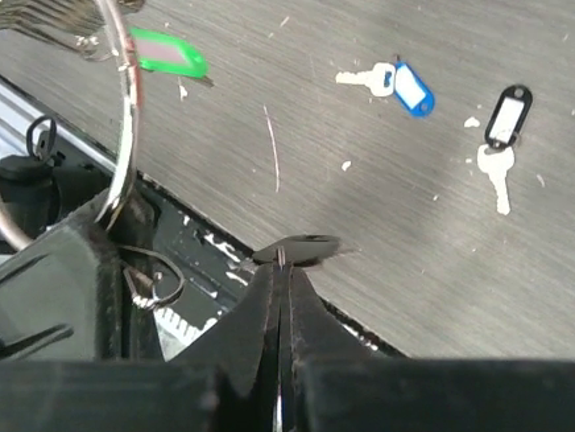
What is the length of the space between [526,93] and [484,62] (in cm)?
3.8

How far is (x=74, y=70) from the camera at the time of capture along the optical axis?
0.587m

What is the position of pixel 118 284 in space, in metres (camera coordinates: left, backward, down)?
(0.042, -0.129, 0.017)

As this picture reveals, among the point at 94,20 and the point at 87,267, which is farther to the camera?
the point at 94,20

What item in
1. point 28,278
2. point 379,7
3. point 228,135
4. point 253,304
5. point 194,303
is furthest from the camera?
point 194,303

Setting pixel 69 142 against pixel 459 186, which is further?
pixel 69 142

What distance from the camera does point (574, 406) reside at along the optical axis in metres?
0.032

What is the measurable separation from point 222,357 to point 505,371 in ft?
0.180

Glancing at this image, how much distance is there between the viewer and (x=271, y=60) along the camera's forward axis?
1.520ft

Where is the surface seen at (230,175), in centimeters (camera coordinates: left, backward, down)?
(5.5, -49.9, -3.9)

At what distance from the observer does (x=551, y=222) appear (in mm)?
368

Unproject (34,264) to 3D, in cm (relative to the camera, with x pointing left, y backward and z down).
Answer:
(6.5, -13.3, 1.3)

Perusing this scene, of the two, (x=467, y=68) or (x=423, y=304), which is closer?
(x=467, y=68)

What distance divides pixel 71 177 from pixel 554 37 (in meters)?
0.451

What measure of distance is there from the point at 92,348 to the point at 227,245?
0.373 m

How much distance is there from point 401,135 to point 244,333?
1.136ft

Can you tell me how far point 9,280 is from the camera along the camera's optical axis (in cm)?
14.3

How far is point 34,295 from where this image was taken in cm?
14.0

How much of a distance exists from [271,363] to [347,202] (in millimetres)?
368

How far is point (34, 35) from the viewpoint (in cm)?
16.5

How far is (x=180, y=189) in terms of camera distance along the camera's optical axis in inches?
20.87

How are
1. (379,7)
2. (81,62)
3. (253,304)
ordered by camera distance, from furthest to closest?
(81,62) > (379,7) > (253,304)

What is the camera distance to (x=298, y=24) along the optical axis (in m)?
0.446
